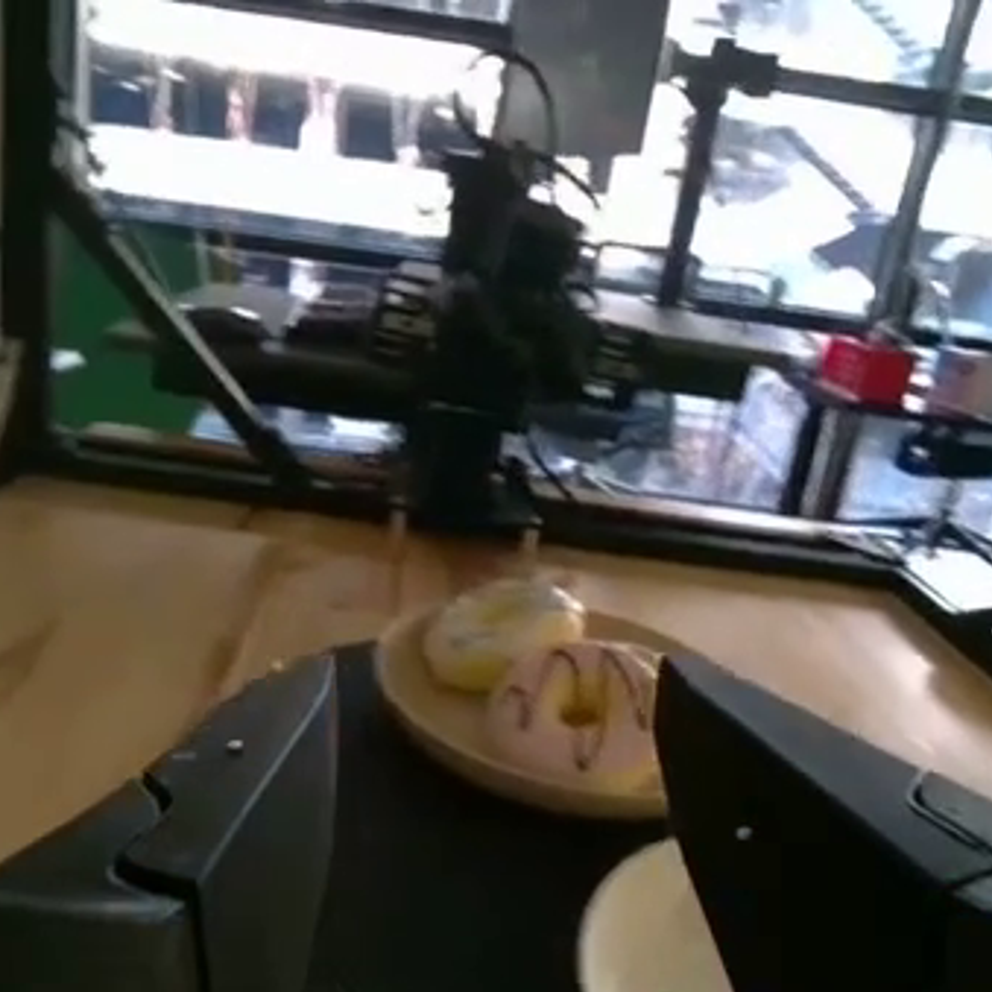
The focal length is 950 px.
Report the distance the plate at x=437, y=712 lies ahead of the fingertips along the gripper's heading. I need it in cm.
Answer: roughly 30.8 centimetres
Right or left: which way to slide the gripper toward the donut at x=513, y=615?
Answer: right
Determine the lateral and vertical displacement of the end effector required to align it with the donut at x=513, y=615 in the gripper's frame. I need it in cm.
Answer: right by 3.7 centimetres; down by 16.1 centimetres
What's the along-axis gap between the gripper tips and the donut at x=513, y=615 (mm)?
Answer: roughly 358 millimetres
